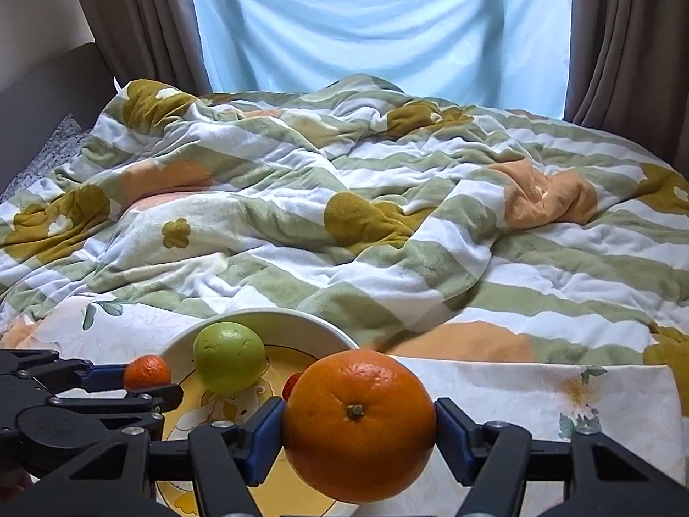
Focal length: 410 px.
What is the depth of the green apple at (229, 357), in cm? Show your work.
Physical size ≈ 5.1 cm
Edge pixels: (224, 322), (235, 392)
Size in the image = √((235 - 224)² + (392 - 322)²) = 71 px
Distance from the camera = focal length · physical size / size in the image = 410 · 5.1 / 71 = 29.5 cm
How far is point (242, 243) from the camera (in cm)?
71.1
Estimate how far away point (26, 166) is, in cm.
98.1
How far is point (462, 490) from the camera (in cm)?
24.4
